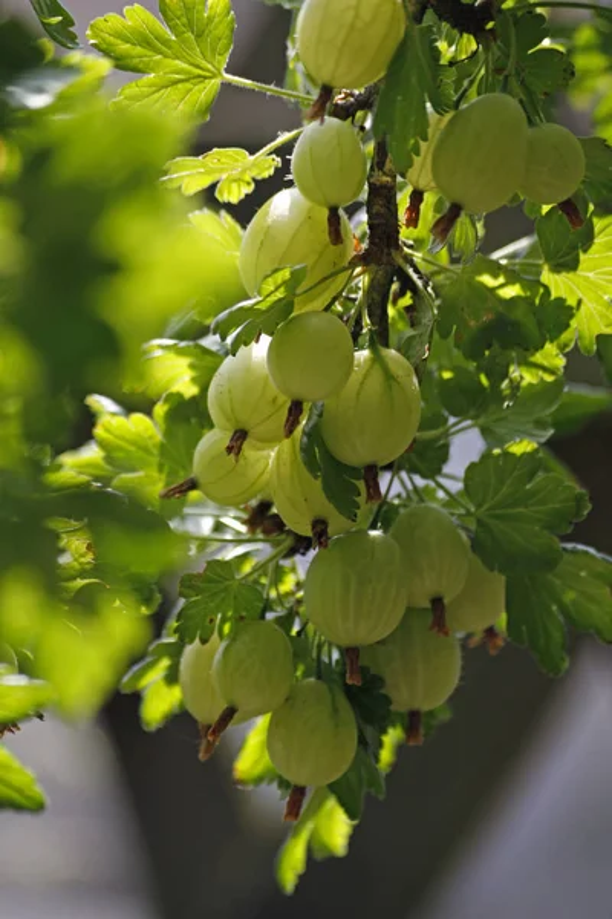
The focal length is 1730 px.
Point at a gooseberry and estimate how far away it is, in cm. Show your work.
Location: (355, 593)
Edge pixels: (346, 680), (366, 530)
Size in the image = √((366 - 346)² + (680 - 530)²) = 151 px
Actual size ≈ 2.6 cm
Depth = focal length · actual size / size in the image = 1730 · 2.6 / 151 = 29.8 cm
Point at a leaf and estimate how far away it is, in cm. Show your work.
Location: (410, 95)
Edge pixels: (397, 170), (426, 25)
Size in the image = √((426 - 397)² + (170 - 25)²) = 148 px
Actual size ≈ 2.4 cm
Depth = focal length · actual size / size in the image = 1730 · 2.4 / 148 = 28.1 cm
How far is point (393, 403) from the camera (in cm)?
28.0
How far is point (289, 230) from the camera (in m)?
0.29
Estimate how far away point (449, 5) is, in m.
0.29
